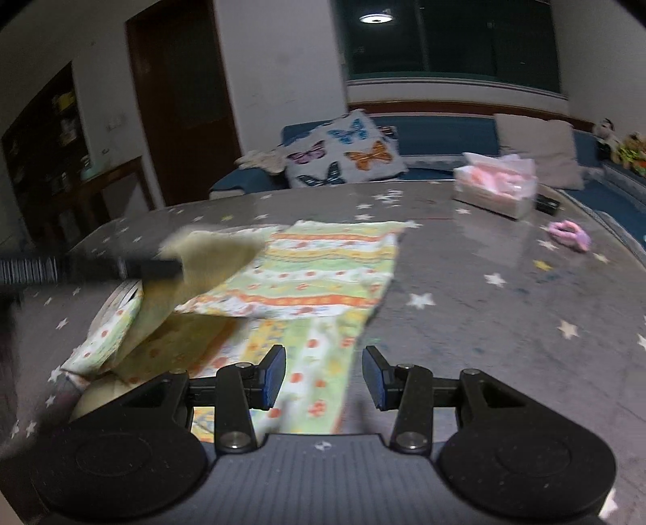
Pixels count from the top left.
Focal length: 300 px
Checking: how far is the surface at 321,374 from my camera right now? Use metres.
Roughly 0.2 m
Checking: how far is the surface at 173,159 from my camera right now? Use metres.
Roughly 2.2 m
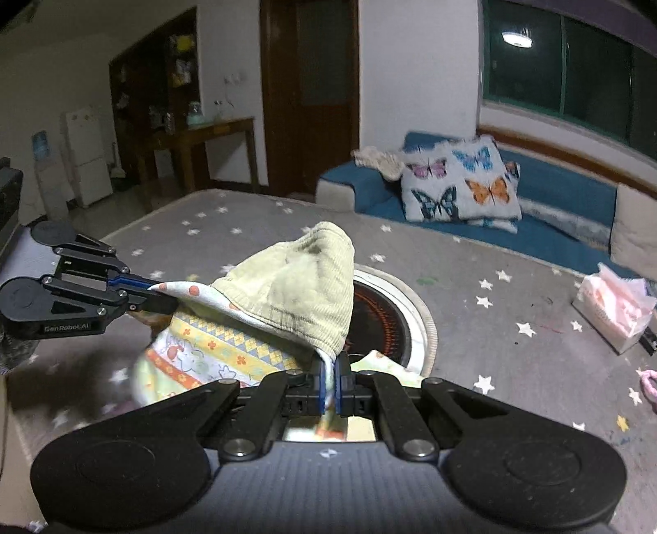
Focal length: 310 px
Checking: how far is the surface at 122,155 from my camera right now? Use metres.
Roughly 3.4 m
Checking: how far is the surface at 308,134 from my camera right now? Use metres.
Roughly 2.2 m
